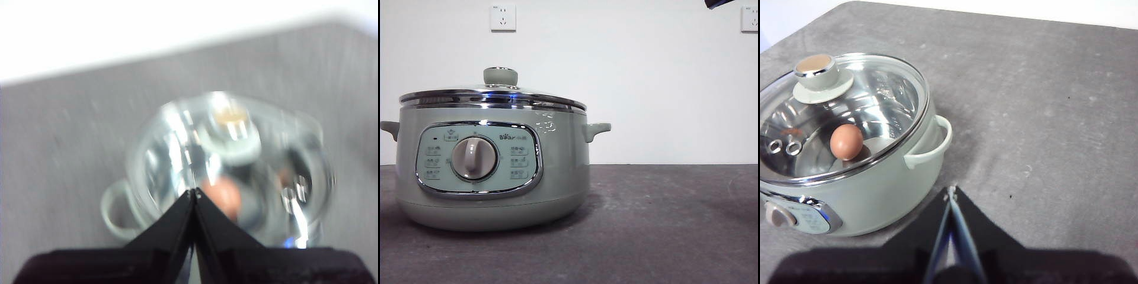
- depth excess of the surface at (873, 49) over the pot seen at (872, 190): 41.5 centimetres
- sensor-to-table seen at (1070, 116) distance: 47.7 centimetres
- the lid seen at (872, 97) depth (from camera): 43.6 centimetres
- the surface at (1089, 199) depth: 37.3 centimetres
